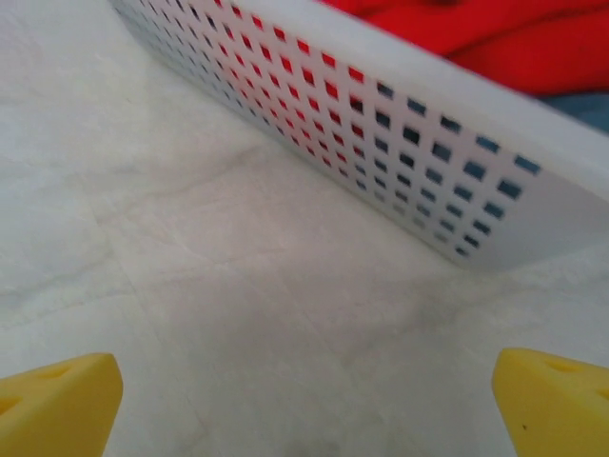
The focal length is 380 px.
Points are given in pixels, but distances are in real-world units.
The direct distance between point (x=597, y=349) and point (x=232, y=110) works out to 22.0cm.
When point (x=553, y=199) and point (x=597, y=349) are compared by camera distance, the farther is point (x=597, y=349).
Relative to the camera, point (x=381, y=316) sits at a depth of 16.0cm.
Seen from the camera, point (x=551, y=56) lies at a depth of 12.5cm.
From the viewpoint of this photo, point (x=240, y=293) is 16.6cm away.
Comparing how far point (x=48, y=334) and point (x=232, y=110) are from the camera, the nearer is point (x=48, y=334).
distance from point (x=551, y=56) to point (x=553, y=199) is roughly 6.1cm
